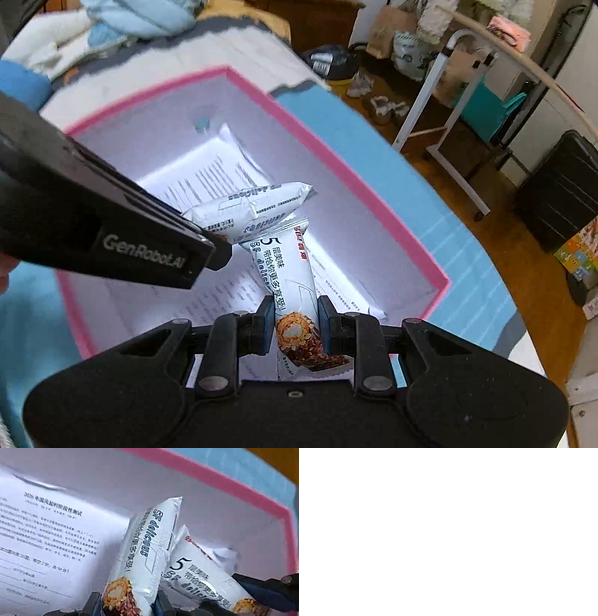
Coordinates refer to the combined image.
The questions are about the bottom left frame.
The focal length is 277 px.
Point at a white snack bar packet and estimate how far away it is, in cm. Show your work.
Position in the image: (143, 560)
Edge pixels: (117, 556), (166, 566)
Apparent span = √((166 − 117)² + (566 − 556)²) = 50 px
Actual span ≈ 3.0 cm
Distance from the camera = focal length × actual span / apparent span = 277 × 3.0 / 50 = 16.6 cm
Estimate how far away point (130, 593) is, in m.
0.14
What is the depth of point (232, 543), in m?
0.27
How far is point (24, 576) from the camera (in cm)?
23.2
